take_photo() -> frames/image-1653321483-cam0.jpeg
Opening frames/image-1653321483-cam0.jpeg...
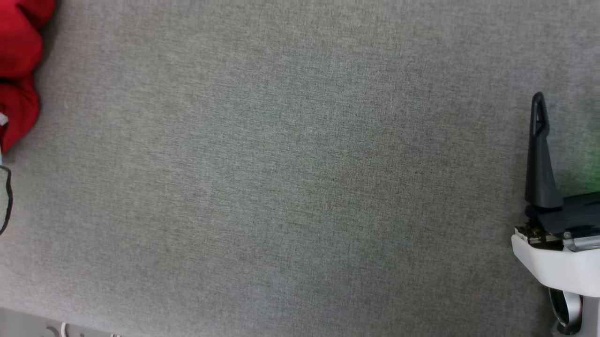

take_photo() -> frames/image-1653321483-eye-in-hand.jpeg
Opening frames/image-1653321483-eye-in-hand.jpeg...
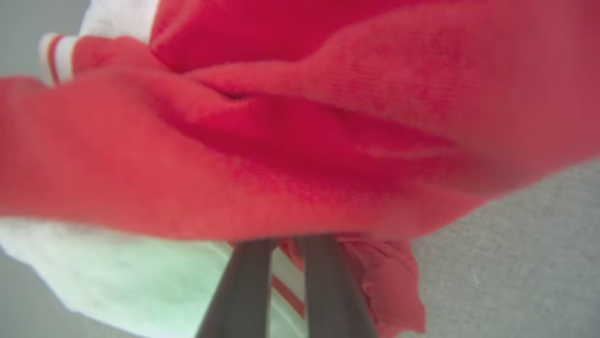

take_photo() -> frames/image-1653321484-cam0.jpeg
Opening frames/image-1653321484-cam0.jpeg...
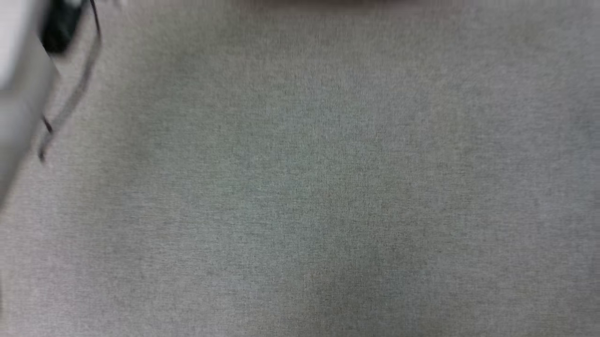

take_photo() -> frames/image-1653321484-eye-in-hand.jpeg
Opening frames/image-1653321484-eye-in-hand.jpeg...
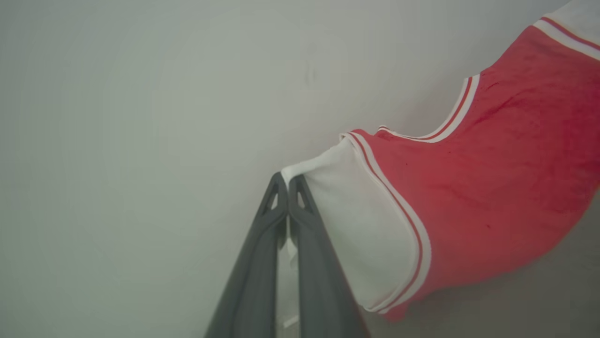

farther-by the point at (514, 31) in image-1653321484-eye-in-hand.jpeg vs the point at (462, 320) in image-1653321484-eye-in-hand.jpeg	118 mm
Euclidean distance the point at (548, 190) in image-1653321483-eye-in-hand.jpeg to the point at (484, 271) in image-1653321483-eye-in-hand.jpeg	44 mm
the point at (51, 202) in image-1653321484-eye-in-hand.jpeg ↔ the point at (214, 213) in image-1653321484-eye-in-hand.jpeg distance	209 mm
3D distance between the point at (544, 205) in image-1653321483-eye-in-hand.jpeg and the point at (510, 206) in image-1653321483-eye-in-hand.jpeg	15 mm
